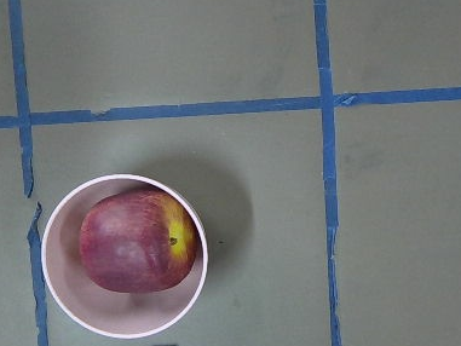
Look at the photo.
> Tell me how wide the apple is.
A: 4.3 cm
B: 2.3 cm
C: 15.4 cm
D: 8.1 cm
D: 8.1 cm
